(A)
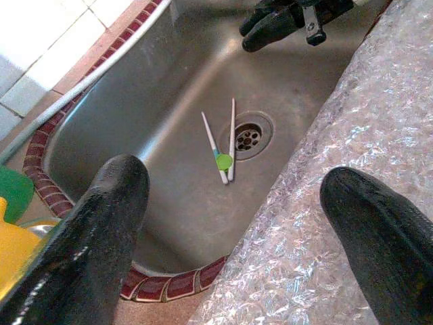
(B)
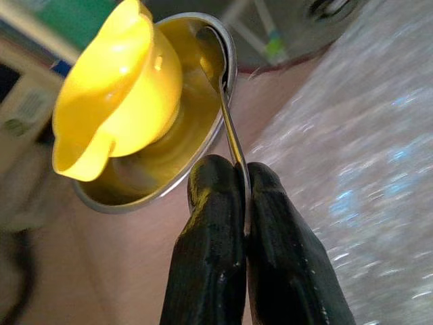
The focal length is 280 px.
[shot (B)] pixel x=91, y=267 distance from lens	214 millimeters.
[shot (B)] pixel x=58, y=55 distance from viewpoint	269 millimeters.
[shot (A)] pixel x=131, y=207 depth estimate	83 millimeters.
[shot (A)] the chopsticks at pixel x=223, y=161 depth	392 millimeters.
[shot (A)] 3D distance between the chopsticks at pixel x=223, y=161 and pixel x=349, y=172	304 millimeters.
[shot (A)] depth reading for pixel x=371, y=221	73 millimeters.
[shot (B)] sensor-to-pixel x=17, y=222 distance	258 millimeters.
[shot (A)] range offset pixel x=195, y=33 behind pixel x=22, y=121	66 millimeters.
